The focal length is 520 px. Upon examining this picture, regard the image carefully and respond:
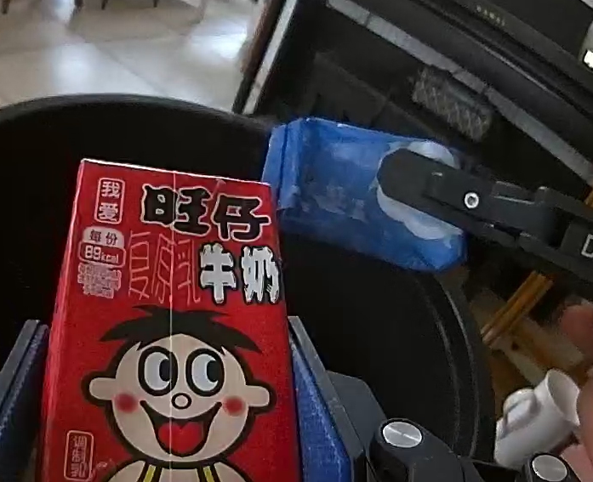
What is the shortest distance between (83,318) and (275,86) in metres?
1.82

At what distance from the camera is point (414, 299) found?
0.27 meters

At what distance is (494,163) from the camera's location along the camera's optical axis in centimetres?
140.5

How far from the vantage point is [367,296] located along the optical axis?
0.959 ft

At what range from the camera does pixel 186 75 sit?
1.99 m

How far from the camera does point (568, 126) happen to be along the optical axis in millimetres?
1383

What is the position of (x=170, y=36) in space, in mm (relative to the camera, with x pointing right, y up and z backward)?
(-552, 946, -2258)

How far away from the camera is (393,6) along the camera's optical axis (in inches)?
56.09

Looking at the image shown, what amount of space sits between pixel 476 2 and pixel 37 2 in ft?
6.16

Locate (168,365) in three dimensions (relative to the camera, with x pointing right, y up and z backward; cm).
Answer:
(-2.4, -2.5, -10.1)

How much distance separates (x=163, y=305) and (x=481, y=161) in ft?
4.40

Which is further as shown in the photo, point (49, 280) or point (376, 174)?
point (49, 280)

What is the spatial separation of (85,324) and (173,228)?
31 mm

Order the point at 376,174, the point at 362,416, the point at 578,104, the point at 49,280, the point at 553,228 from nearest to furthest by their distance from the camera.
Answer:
the point at 362,416
the point at 553,228
the point at 376,174
the point at 49,280
the point at 578,104

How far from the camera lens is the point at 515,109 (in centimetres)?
147.4

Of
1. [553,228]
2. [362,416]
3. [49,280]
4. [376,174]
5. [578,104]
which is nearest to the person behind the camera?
[362,416]

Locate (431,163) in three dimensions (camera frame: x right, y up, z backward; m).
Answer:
(0.048, 0.026, -0.179)

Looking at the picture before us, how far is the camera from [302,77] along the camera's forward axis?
1.81m

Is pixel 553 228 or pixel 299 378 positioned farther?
pixel 553 228

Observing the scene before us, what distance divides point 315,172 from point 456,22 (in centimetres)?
144.4

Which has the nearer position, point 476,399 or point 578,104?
point 476,399

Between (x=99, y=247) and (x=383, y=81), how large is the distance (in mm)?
1366

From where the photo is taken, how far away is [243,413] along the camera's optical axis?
0.333 feet
